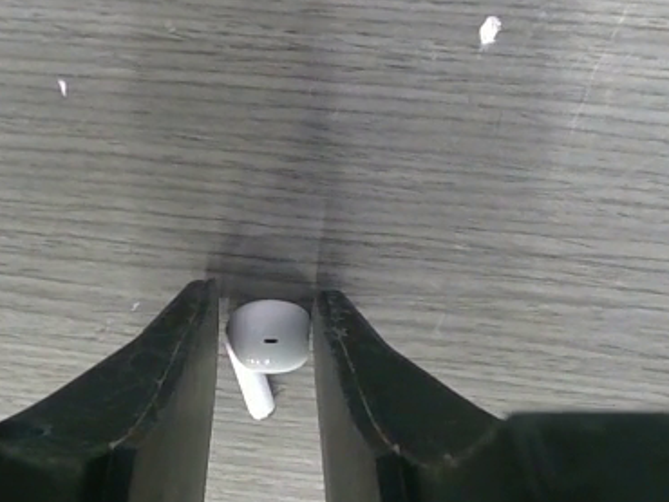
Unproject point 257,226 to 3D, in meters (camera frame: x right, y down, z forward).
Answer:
(-0.016, -0.005, 0.143)

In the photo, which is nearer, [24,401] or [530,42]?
[530,42]

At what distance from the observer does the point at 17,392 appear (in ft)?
0.539

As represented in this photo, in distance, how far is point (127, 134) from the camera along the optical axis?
13.5 centimetres

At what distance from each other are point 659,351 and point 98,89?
0.411 feet

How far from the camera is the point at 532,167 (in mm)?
136

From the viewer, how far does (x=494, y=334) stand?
0.152 meters

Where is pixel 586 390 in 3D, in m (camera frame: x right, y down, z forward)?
(0.054, 0.030, 0.158)

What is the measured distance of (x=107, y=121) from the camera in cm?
13.4

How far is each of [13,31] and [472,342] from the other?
111 mm

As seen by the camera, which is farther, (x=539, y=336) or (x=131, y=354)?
(x=539, y=336)

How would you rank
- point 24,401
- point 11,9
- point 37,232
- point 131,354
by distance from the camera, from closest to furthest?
point 131,354
point 11,9
point 37,232
point 24,401

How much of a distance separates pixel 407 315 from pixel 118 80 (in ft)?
0.247

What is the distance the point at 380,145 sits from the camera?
13.5cm

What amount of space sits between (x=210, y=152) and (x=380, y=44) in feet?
0.125

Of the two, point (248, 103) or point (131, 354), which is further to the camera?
point (248, 103)

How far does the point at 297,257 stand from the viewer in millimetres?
146

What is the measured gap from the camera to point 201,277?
0.487 feet

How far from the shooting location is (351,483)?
0.080m

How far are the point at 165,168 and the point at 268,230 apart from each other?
2.4 cm

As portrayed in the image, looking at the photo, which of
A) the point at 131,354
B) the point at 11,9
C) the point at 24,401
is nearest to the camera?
the point at 131,354

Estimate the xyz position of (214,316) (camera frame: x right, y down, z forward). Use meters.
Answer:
(-0.025, 0.013, 0.143)
